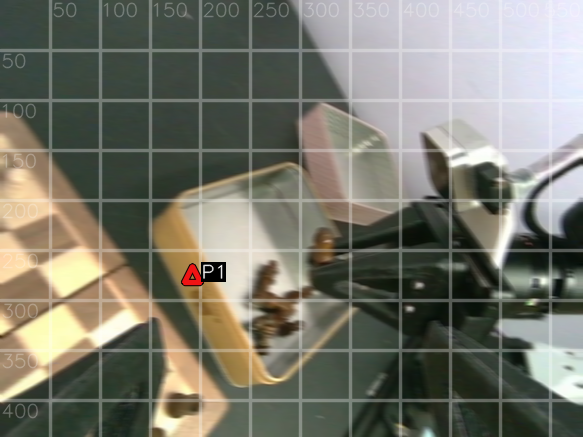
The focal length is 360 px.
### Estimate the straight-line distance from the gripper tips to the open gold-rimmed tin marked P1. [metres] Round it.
0.23 m

